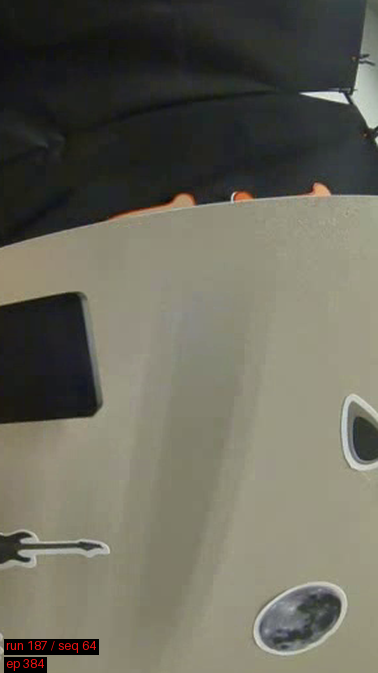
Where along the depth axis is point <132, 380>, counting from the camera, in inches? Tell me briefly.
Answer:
That's 5.6 inches.
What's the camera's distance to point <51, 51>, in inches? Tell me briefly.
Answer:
30.0 inches or so.
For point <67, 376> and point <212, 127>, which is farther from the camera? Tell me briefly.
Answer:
Point <212, 127> sits farther back.
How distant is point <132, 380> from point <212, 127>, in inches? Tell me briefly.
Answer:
Close to 37.8 inches.
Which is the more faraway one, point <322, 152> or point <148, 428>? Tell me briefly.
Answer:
Point <322, 152>.
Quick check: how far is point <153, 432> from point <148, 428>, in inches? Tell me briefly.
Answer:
0.1 inches
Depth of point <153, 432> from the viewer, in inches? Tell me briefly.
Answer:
I'd estimate 5.6 inches.
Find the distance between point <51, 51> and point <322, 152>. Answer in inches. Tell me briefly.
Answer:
About 29.0 inches apart.
